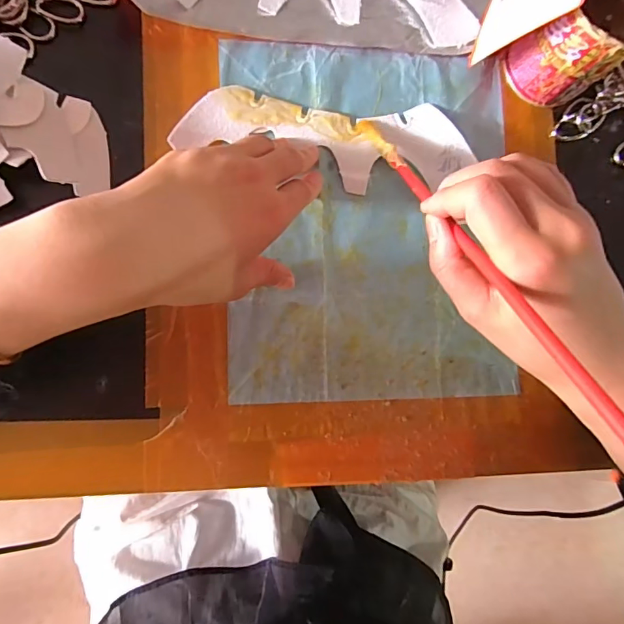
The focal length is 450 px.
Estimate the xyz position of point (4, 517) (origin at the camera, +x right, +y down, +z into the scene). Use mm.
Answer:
(-630, 421, 904)

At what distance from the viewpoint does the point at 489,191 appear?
196 millimetres

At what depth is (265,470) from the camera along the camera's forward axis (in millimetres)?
286

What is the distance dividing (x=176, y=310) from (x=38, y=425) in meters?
0.107

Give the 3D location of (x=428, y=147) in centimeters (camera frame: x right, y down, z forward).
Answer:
(8.2, -11.6, 31.6)

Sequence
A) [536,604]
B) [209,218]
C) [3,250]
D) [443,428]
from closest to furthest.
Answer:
[3,250] < [209,218] < [443,428] < [536,604]

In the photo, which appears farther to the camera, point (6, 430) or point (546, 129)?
point (546, 129)

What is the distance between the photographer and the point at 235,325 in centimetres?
29.3

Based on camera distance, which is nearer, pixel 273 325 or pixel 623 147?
pixel 273 325

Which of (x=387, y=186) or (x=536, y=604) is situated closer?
(x=387, y=186)

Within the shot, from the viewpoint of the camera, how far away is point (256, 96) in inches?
12.07

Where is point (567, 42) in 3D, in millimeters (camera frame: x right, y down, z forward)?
(163, -172, 289)

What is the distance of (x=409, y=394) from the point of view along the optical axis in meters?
0.307

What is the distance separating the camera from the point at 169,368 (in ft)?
0.931

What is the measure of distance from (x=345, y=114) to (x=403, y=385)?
0.195 m

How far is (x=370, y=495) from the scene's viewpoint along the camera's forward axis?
0.467m

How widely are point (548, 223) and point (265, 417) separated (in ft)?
0.638

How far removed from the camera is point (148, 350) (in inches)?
11.12

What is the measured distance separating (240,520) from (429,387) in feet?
0.765

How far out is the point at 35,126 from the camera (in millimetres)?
273

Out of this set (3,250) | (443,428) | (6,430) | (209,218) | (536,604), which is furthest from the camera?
(536,604)

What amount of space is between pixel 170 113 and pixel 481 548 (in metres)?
1.167

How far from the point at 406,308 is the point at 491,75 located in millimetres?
193
